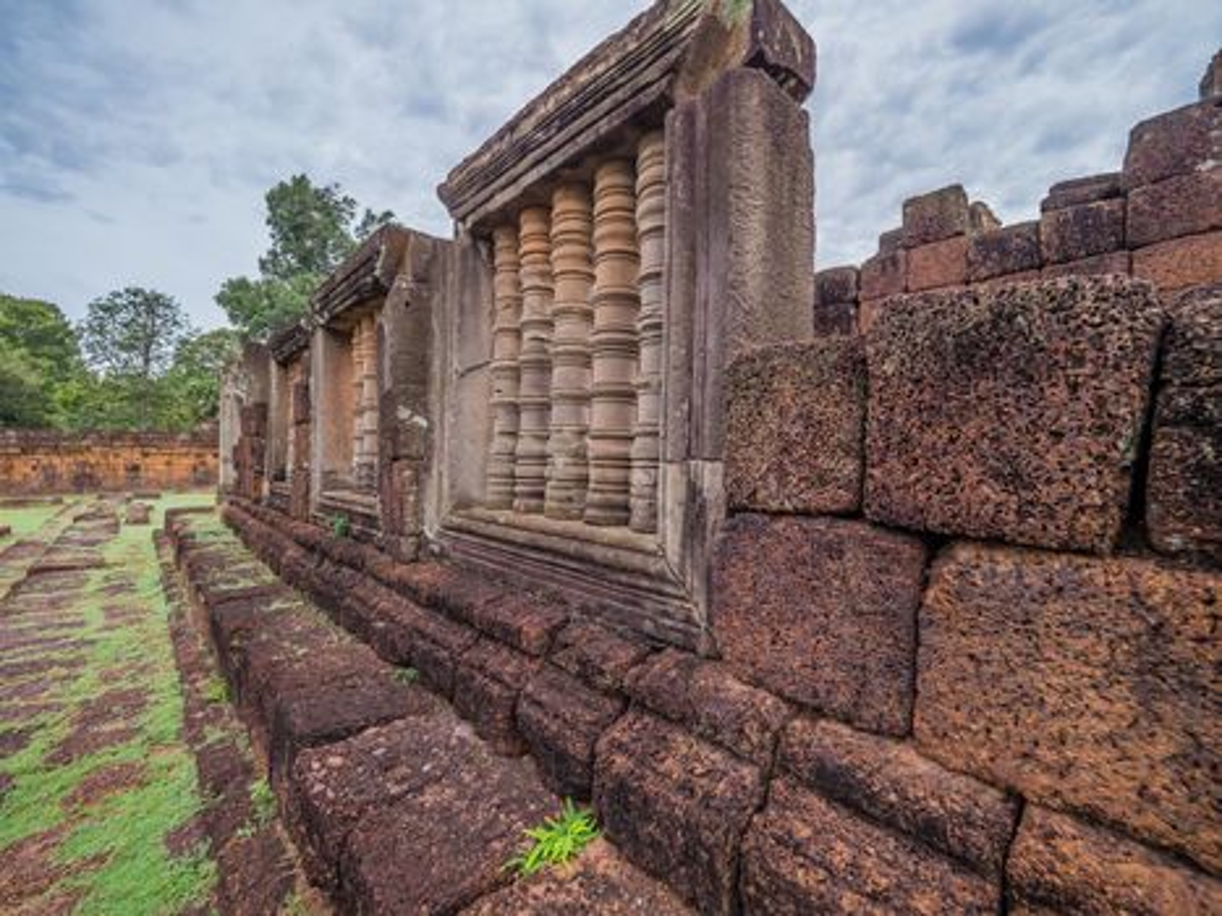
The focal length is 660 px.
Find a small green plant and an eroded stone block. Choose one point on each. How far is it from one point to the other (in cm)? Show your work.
Small green plant: pixel (556, 841), depth: about 123.8 cm
Eroded stone block: pixel (1011, 409), depth: about 96.1 cm
Offset in the image plane: about 104.6 cm
Depth offset = 123.8 - 96.1 = 27.7 cm
Total distance = sqrt(offset in the image plane^2 + depth offset^2) = sqrt(104.6^2 + 27.7^2) = 108.2 cm
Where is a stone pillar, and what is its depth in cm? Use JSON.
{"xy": [647, 325], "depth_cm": 159.6}
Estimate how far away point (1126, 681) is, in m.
0.87
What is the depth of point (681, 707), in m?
1.27
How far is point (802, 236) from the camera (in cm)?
144.8
